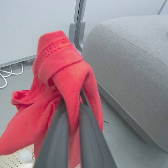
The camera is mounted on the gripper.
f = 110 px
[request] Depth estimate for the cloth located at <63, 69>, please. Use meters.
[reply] Somewhere near 0.07 meters.
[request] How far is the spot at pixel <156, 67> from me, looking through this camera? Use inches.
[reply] About 13 inches from the camera.
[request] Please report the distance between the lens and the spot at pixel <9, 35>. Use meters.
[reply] Close to 0.50 meters.
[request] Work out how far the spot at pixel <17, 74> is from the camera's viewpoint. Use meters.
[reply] Roughly 0.63 meters.
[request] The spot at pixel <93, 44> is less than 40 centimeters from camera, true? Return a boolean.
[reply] False
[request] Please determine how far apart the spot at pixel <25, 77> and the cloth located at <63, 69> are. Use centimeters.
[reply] Around 65 centimeters.
